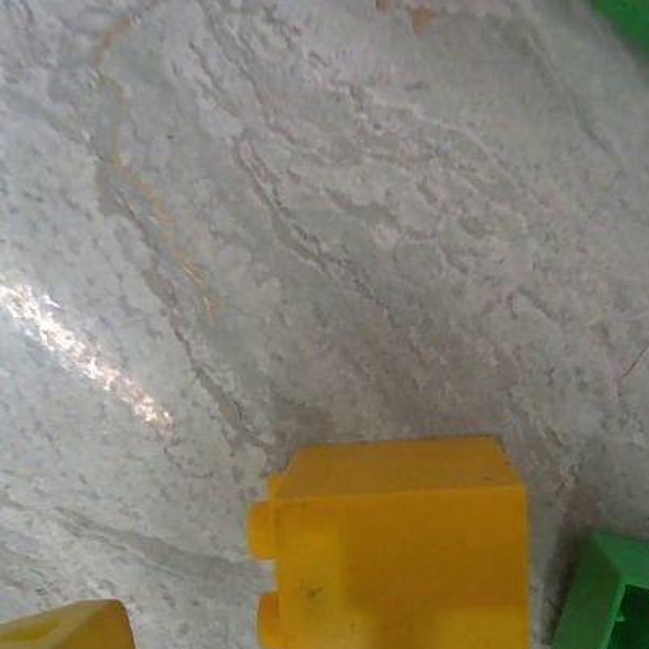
- Suppose two grippers wait at opposite side edges of the image. Which one, right or left, has the longer reach to the green cube at pixel (612,599)? Answer in JSON.
- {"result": "left"}
- If a sheet slid horizontally across the camera's lens and covered the green cube at pixel (612,599) before the orange-yellow brick at pixel (397,541), which side did it come in from, left or right? Answer in JSON.
- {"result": "right"}
